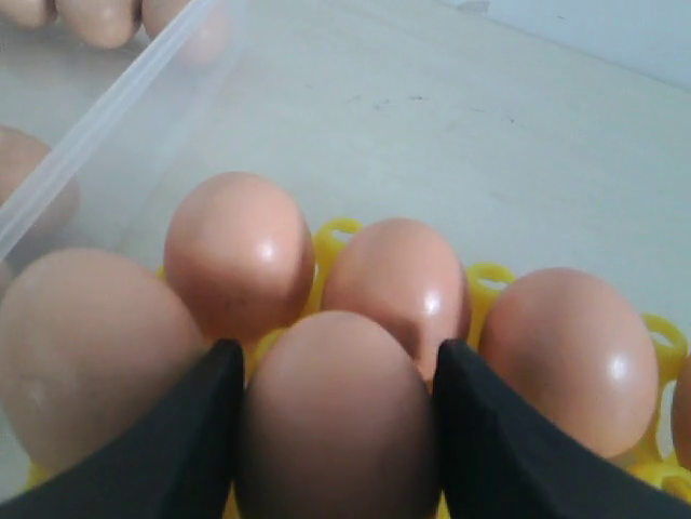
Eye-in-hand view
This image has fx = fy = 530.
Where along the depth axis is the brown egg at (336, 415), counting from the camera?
4 inches
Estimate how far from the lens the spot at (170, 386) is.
4 inches
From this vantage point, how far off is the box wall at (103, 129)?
7 inches
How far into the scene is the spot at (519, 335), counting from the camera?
5 inches
